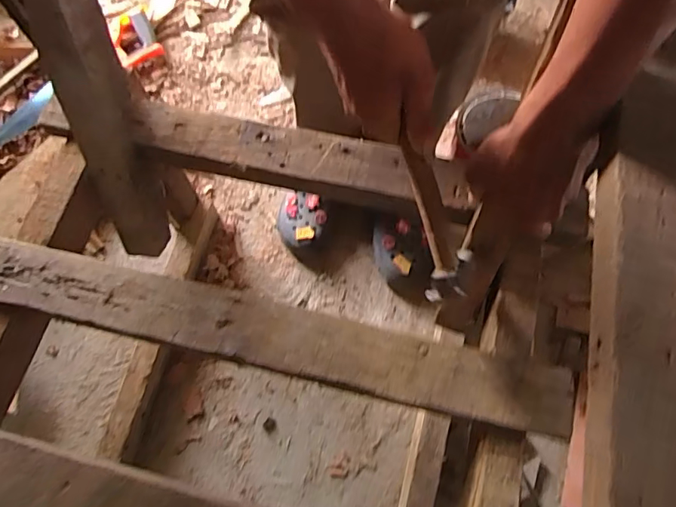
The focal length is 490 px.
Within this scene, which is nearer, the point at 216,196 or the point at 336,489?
the point at 336,489

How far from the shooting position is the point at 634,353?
25.1cm

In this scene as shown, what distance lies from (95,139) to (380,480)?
589 mm

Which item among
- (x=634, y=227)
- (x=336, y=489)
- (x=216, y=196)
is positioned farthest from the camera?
(x=216, y=196)

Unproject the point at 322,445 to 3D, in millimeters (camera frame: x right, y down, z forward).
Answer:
(-24, 290, 744)

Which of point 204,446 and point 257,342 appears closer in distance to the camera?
point 257,342

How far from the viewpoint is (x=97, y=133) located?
19.15 inches

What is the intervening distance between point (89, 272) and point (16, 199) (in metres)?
0.58

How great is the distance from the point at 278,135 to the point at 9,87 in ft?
2.76

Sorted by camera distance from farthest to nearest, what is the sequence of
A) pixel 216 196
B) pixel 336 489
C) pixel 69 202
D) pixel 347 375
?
pixel 216 196 → pixel 336 489 → pixel 69 202 → pixel 347 375

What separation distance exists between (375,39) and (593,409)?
266 mm

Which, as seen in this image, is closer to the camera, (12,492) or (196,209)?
(12,492)

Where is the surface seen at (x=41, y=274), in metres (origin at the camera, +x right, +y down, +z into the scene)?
(-0.282, 0.020, 0.466)

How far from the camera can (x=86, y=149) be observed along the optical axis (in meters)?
0.50

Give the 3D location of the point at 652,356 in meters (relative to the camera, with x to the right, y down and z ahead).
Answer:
(0.160, 0.053, 0.252)

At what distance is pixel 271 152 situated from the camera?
51.5 centimetres

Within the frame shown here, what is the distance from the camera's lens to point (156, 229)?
585mm

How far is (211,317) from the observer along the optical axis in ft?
1.46

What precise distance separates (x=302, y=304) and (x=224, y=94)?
48.8 centimetres

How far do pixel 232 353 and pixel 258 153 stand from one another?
0.21 meters

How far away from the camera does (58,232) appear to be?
0.50 m

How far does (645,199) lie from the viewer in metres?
0.29

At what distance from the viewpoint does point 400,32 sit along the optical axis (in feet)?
1.13
